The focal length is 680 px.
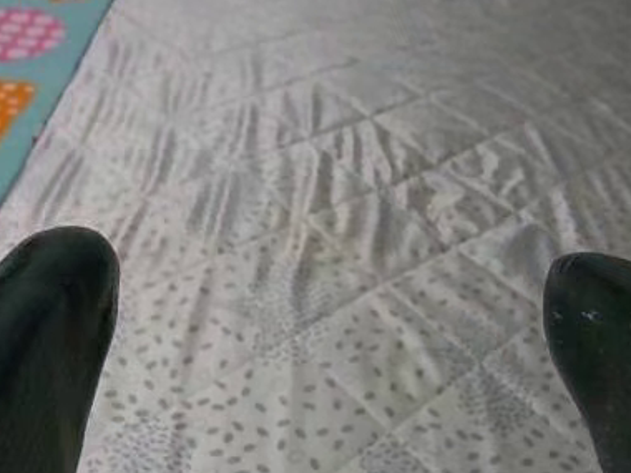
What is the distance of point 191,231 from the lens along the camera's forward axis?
564 millimetres

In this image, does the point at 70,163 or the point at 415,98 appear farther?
the point at 415,98

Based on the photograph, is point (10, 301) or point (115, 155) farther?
point (115, 155)

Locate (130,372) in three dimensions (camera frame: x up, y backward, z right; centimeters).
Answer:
(-9.3, -45.1, -12.6)

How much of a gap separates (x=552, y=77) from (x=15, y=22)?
69.2 cm

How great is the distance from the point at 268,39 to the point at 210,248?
1.318ft

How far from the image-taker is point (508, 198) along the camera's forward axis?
2.234 ft

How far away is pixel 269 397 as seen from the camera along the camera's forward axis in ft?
1.493

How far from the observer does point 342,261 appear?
0.568 meters

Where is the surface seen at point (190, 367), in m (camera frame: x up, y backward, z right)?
(-0.091, -0.461, -0.087)

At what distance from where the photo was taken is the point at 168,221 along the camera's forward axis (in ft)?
1.863

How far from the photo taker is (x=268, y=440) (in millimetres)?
431

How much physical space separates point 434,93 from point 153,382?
525 millimetres

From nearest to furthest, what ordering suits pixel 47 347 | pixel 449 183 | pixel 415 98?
pixel 47 347, pixel 449 183, pixel 415 98

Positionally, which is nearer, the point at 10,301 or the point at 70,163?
the point at 10,301

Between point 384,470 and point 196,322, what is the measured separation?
0.169m

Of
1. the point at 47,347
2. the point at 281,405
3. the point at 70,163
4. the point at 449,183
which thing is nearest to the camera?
the point at 47,347

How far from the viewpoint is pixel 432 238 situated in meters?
0.612

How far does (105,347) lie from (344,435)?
368 millimetres

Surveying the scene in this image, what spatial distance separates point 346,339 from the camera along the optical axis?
504 millimetres

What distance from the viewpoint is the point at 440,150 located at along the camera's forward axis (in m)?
0.726

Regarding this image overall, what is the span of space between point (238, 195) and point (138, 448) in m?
0.264

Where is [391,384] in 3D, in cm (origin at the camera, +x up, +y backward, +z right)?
(-10.6, -48.1, 5.3)
